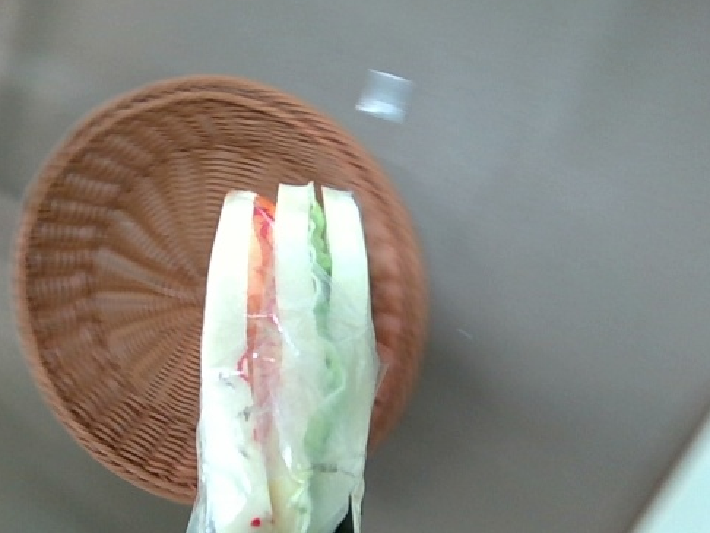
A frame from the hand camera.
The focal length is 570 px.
Point (609,447) sits 400 mm from the camera.
The distance from the camera to point (700,462) comes out to 389 mm.
In this image, the depth of point (595,317) is roughly 395 mm.
